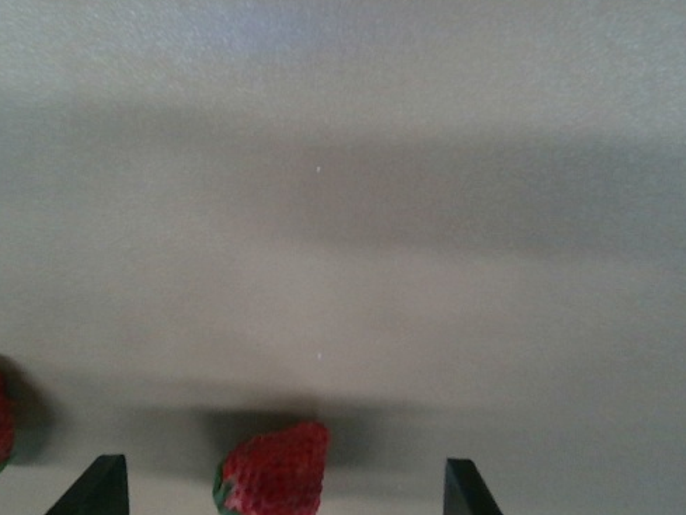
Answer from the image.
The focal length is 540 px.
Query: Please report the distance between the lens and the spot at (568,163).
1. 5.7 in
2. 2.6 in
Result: 1
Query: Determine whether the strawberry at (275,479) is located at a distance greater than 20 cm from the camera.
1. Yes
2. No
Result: 2
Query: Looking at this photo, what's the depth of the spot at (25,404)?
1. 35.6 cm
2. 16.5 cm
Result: 2
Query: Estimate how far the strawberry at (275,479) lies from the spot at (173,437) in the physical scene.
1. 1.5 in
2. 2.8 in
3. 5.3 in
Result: 1
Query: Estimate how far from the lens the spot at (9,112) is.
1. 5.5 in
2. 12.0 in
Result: 1
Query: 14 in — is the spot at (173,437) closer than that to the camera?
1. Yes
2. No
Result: 1
